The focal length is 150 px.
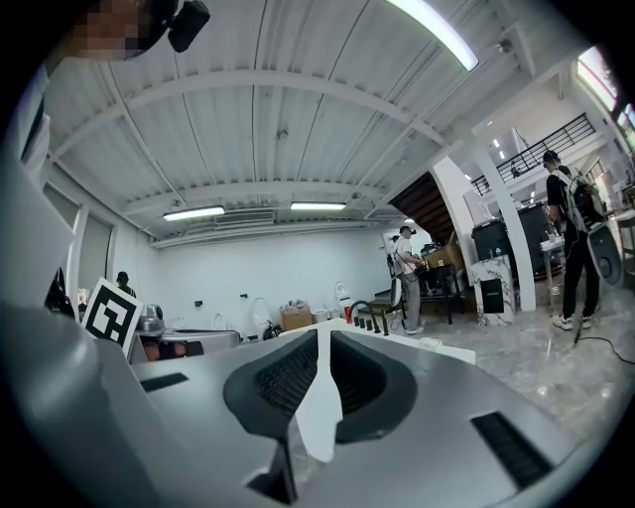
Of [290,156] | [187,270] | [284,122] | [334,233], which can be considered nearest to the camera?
[284,122]

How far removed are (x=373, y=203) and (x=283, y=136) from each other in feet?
12.280

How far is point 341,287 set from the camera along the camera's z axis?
5090 mm

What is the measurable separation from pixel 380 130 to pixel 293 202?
2409 mm

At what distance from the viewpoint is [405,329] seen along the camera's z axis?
260.7cm

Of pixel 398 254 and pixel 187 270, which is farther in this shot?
pixel 187 270

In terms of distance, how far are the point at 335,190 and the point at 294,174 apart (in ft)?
3.782

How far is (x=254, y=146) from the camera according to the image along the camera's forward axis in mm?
2181

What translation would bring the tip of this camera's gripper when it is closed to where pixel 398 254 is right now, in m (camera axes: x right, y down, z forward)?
(1.593, 0.009, 2.517)

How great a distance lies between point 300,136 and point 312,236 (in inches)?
136.72

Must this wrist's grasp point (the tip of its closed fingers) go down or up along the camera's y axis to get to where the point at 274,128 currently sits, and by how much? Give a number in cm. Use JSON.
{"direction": "up", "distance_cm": 198.8}

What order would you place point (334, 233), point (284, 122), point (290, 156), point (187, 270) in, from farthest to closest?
point (334, 233) > point (187, 270) > point (290, 156) > point (284, 122)

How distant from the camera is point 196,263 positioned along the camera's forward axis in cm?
407.3

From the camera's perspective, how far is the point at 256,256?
15.273ft

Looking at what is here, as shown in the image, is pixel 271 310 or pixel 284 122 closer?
pixel 284 122

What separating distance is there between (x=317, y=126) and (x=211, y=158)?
6.346 feet

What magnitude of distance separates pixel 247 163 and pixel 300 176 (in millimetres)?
1178

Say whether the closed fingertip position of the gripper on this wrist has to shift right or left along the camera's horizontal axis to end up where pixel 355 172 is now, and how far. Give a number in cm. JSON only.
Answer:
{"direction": "right", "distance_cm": 100.9}

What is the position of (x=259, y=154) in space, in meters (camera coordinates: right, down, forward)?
(-1.003, -1.773, 2.380)

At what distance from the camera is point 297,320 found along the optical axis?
138.42 inches

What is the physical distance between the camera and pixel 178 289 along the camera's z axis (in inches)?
145.48

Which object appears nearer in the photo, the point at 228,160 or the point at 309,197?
the point at 228,160

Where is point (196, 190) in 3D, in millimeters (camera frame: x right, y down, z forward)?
(-2569, -1341, 2662)

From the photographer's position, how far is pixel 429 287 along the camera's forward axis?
9.636 feet

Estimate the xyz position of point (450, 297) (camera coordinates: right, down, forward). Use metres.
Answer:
(2.749, 0.927, 2.338)

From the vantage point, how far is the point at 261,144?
2.178 meters

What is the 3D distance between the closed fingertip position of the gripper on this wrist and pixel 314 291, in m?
4.947
